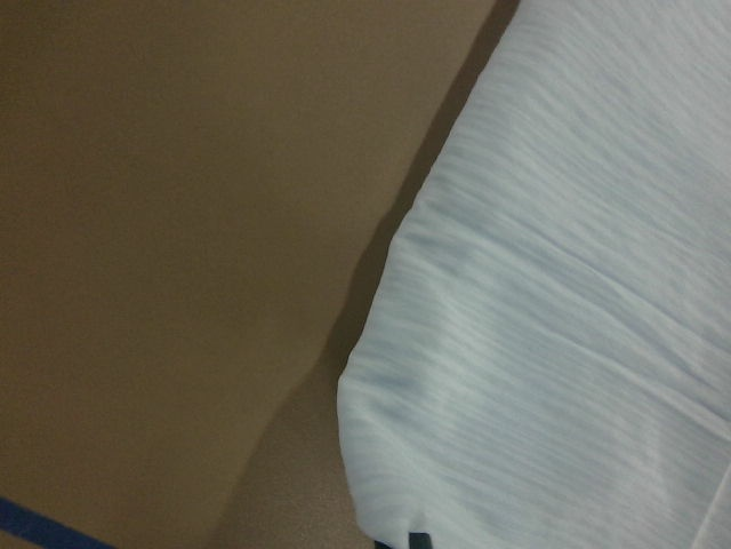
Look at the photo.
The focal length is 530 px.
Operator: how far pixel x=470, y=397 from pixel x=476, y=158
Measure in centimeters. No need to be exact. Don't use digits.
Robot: nine centimetres
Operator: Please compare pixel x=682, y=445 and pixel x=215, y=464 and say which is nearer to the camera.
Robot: pixel x=215, y=464
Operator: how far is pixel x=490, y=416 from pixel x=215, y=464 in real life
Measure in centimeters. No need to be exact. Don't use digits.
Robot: ten centimetres
